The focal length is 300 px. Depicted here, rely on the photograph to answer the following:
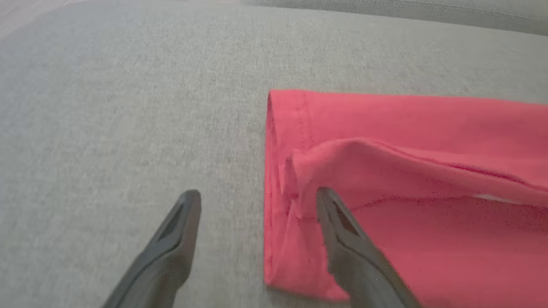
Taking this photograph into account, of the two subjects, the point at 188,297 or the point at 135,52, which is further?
the point at 135,52

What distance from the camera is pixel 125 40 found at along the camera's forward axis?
237 millimetres

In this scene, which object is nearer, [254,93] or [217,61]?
[254,93]

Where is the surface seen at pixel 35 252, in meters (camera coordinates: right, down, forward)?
(-0.099, 0.041, 0.113)

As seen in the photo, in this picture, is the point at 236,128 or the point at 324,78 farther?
the point at 324,78

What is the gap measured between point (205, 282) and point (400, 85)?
0.176 metres

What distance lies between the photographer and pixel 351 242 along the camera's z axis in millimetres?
81

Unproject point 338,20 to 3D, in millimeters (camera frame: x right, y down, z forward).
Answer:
(62, -128, 296)

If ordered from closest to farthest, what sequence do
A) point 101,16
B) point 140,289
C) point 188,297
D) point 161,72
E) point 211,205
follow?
point 140,289 → point 188,297 → point 211,205 → point 161,72 → point 101,16

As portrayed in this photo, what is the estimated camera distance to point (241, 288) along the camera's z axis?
111 mm

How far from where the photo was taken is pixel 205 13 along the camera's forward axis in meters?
0.288

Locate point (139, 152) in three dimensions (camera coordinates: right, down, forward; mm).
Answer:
(-70, -1, 152)

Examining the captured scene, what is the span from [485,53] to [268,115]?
0.706 ft

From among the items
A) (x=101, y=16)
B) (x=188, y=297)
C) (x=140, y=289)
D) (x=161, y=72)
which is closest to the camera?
(x=140, y=289)

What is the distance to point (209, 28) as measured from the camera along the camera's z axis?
0.852 ft

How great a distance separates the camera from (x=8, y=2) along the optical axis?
1.081 meters

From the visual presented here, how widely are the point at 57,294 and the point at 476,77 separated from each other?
0.284 m

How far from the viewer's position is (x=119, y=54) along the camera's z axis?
221 mm

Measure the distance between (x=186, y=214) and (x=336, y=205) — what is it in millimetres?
47

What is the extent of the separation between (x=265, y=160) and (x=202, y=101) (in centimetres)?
6.1

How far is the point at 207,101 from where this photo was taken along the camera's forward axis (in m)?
0.184

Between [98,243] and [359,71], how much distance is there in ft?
0.636

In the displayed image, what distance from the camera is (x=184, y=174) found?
14.4cm
